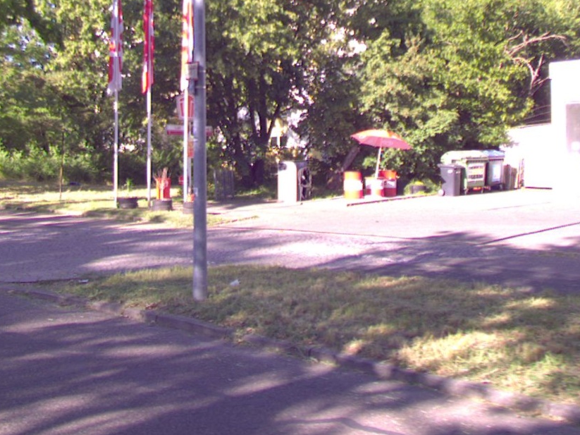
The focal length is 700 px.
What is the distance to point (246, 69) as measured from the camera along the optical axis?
69.9 ft

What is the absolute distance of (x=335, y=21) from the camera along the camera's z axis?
25.0m

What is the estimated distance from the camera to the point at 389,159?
25.7 meters

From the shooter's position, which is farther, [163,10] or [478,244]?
[163,10]

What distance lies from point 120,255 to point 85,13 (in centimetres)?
3400

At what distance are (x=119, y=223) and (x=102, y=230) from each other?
1532 mm

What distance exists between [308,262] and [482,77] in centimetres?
1813

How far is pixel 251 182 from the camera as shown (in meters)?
27.5

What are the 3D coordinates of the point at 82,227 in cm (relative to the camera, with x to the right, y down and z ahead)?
(-522, 24, 1764)

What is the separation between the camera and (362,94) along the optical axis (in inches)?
980

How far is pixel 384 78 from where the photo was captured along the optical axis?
24.8 metres

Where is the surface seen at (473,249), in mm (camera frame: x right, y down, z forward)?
(3063, 505, 12011)

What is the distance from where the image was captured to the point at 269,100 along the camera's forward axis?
25.7m

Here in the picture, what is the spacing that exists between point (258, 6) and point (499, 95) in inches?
379

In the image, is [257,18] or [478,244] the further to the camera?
[257,18]

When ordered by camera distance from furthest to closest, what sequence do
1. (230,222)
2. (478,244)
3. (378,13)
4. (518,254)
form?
(378,13) → (230,222) → (478,244) → (518,254)

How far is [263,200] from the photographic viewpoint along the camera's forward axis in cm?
2407

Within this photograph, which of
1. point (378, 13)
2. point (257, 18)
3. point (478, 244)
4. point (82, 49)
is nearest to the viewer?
point (478, 244)

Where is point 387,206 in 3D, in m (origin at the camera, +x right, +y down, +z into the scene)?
(2.94, -0.34, 21.46)

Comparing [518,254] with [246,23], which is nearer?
[518,254]

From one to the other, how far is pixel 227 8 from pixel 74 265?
456 inches

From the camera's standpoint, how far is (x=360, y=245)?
12696mm

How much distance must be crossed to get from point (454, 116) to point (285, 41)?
6.25 m
